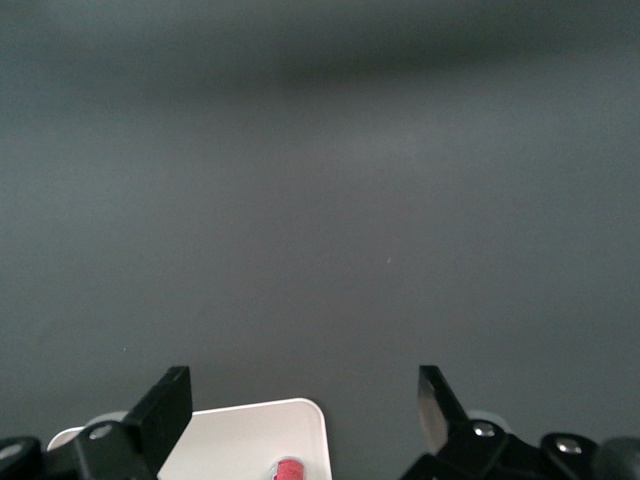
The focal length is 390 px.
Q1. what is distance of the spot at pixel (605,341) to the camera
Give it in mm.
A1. about 560 mm

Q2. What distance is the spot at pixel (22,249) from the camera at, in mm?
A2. about 507 mm

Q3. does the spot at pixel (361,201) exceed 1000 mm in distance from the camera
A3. no

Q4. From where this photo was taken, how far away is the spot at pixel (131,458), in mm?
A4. about 96 mm

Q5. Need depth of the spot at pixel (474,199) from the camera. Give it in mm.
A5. about 543 mm

